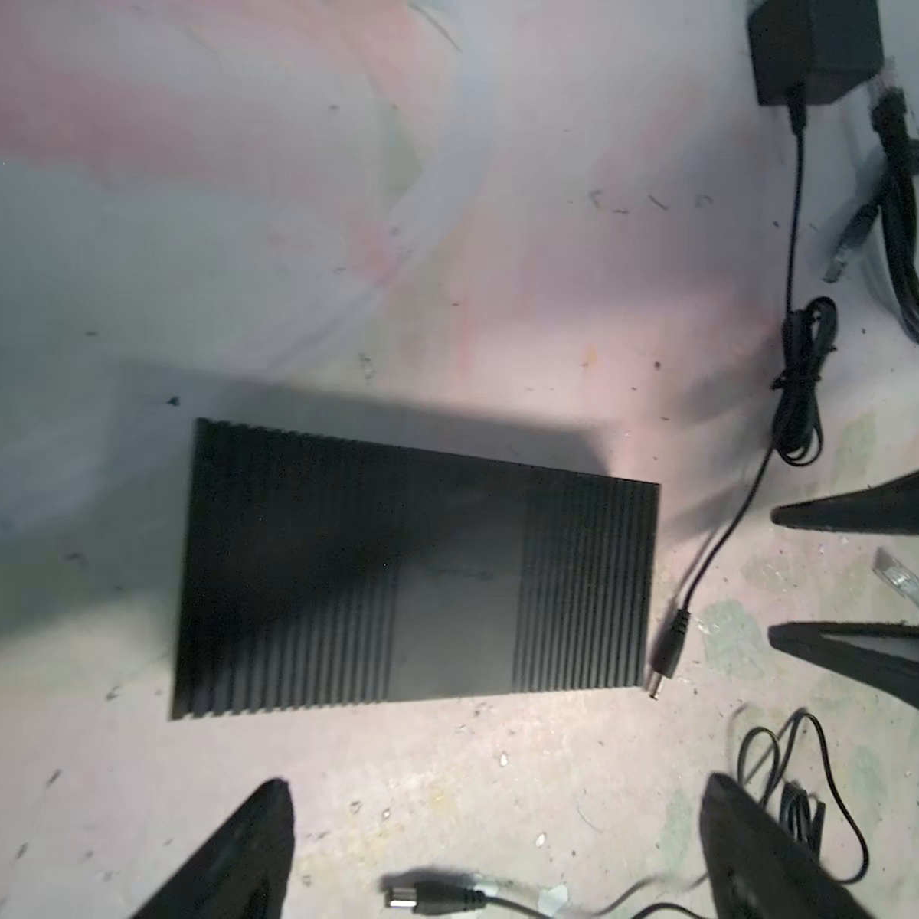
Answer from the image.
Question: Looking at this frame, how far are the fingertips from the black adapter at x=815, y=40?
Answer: 27.6 cm

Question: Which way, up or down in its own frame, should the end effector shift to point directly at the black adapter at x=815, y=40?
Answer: up

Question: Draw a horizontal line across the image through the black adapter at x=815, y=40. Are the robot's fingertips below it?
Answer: yes

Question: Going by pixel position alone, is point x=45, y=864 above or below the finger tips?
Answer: below

